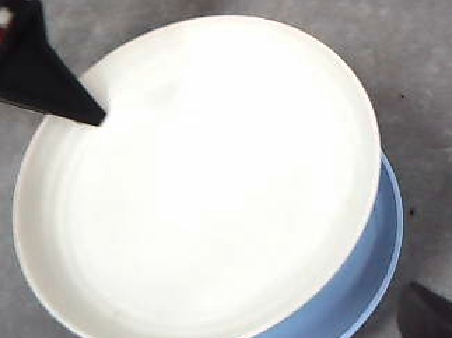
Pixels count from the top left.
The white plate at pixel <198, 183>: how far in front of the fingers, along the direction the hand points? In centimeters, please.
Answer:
22.5
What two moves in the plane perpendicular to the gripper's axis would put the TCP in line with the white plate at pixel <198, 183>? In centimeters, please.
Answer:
right 1.7 / down 7.4
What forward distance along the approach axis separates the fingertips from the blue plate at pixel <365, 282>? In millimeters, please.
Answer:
188
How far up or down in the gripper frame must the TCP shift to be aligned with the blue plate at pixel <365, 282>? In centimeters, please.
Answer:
down 11.6
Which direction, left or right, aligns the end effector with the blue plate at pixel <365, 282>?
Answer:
right
